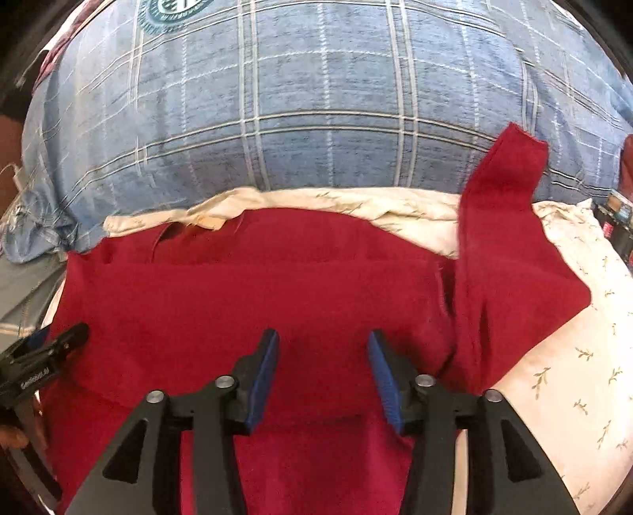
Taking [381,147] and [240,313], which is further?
[381,147]

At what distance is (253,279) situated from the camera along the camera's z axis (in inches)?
6.07

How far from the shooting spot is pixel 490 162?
19.4 cm

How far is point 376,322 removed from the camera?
0.13 meters

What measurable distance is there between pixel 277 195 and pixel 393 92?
162mm

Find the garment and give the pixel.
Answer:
[317, 99]

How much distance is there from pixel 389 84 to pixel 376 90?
0.02 metres

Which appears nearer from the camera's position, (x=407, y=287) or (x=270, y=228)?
(x=407, y=287)

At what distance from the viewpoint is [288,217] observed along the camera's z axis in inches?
8.03

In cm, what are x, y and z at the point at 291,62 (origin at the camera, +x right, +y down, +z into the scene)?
(-2.9, -20.3, 17.2)

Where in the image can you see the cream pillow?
(574,376)

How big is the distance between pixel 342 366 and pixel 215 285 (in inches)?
3.79

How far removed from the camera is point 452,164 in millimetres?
218

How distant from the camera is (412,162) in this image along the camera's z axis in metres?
0.23

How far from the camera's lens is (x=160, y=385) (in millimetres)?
118

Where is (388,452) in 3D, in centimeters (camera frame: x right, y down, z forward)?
(3.4, 9.2, 9.5)

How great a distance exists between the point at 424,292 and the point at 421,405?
8.2 centimetres

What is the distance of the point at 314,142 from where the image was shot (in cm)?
21.8

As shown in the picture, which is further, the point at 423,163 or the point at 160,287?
the point at 423,163
